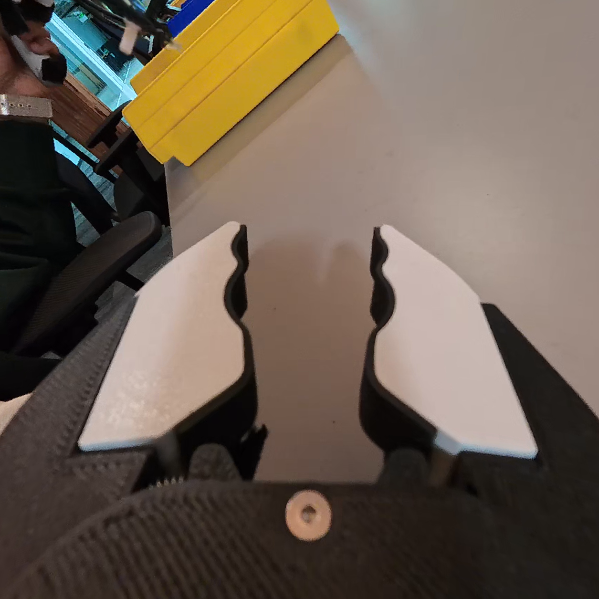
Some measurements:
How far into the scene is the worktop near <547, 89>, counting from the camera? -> 205 mm
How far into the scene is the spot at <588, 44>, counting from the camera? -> 202 mm
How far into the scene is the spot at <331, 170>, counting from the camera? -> 295 mm
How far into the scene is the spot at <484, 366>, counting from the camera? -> 78 mm
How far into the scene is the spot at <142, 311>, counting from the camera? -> 91 mm
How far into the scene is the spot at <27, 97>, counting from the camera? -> 433 mm
